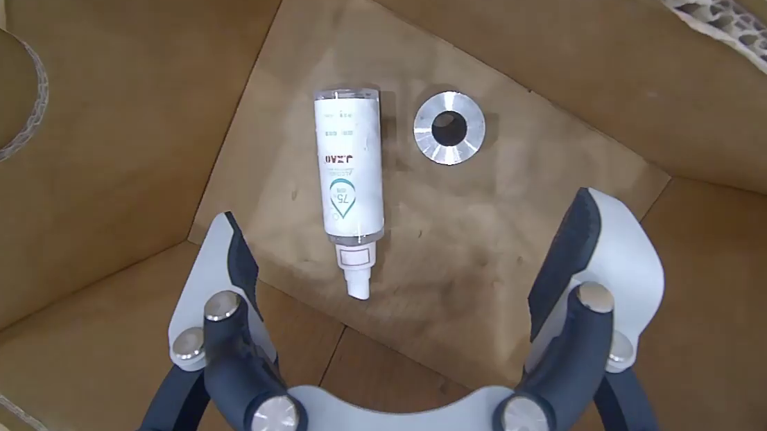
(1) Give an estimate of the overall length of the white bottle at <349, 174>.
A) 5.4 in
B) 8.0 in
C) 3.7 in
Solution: A)
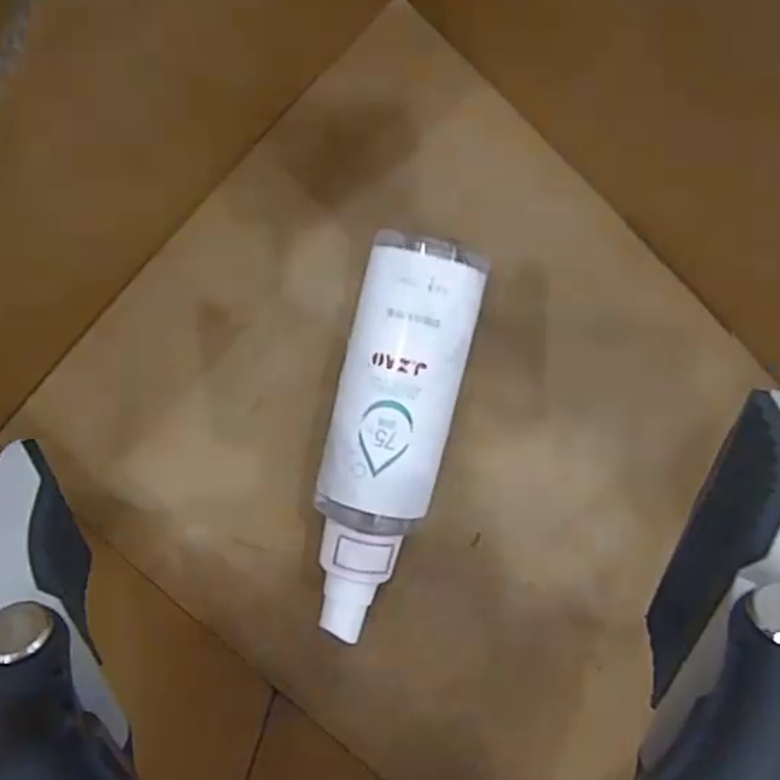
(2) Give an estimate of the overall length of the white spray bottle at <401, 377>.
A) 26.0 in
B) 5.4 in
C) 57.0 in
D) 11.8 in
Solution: B)
